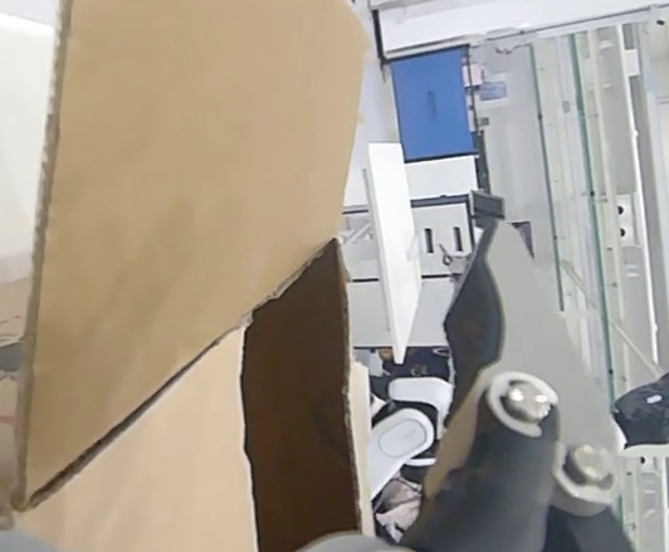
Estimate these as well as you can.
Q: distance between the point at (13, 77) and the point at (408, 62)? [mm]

6692 mm

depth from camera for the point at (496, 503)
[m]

0.079 m

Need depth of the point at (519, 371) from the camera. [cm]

9.9 cm

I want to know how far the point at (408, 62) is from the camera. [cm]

656.3 cm

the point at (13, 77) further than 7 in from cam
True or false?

true

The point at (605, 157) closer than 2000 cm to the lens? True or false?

true

